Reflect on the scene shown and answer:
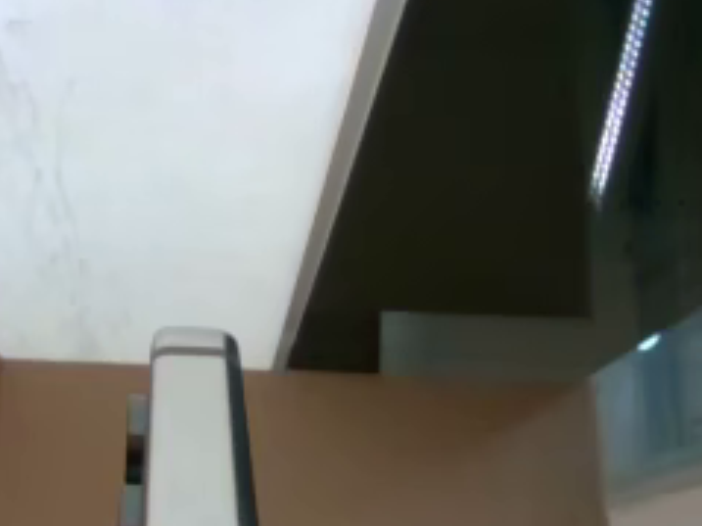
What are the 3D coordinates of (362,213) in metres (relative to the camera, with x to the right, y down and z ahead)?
(0.007, -0.049, 0.980)

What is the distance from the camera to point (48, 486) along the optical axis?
114.1 cm

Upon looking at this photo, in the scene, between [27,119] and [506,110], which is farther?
[506,110]

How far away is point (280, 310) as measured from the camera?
1007 mm

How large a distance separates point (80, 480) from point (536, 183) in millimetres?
644

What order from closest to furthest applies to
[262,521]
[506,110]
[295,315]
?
[506,110], [295,315], [262,521]

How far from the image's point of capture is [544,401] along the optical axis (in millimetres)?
1247

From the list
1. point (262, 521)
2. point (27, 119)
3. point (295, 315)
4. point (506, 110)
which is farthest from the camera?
point (262, 521)

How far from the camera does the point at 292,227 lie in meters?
0.797

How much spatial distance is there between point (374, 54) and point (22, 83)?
0.213 meters

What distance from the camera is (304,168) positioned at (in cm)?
69.4

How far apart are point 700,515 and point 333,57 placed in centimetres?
281.5

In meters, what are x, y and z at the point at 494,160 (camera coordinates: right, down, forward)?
(0.123, -0.091, 0.898)

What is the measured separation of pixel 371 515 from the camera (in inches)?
46.34

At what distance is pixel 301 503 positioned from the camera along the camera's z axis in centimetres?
117.2

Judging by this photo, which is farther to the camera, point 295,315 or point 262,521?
point 262,521

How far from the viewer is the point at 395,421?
122.1cm

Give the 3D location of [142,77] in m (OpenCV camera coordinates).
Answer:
(-0.126, -0.111, 0.568)

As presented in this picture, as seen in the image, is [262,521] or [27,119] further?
[262,521]

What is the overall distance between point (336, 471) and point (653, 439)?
109.39 inches

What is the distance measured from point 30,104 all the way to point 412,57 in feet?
0.941

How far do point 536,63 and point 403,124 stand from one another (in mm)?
119

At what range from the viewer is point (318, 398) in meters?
1.222
